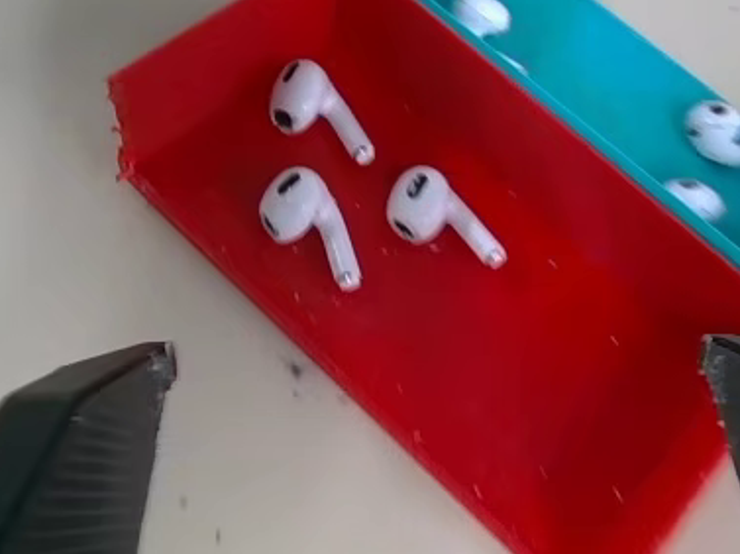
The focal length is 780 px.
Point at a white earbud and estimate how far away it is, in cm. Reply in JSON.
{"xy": [299, 203], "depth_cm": 19.9}
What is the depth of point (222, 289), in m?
0.211
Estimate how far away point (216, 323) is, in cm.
20.8
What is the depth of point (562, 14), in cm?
26.7
